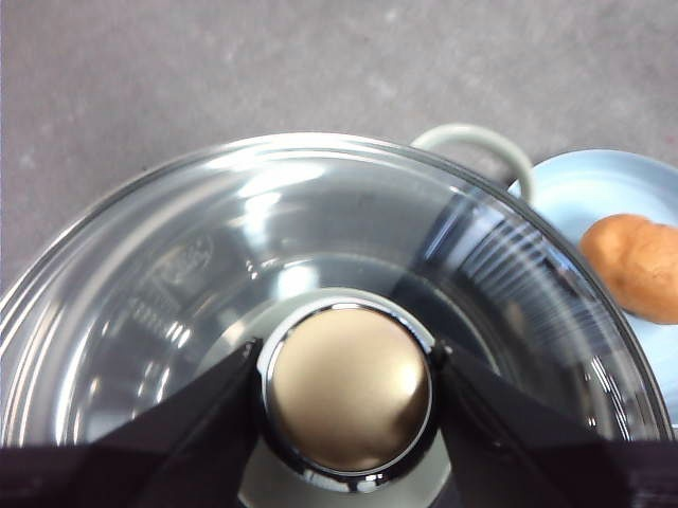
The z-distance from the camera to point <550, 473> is 7.4 centimetres.
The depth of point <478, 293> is 23.0 centimetres.
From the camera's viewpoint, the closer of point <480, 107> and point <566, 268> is point <566, 268>.
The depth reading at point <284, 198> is 22.6 centimetres.
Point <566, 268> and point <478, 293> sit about 4.1 centimetres from each other.
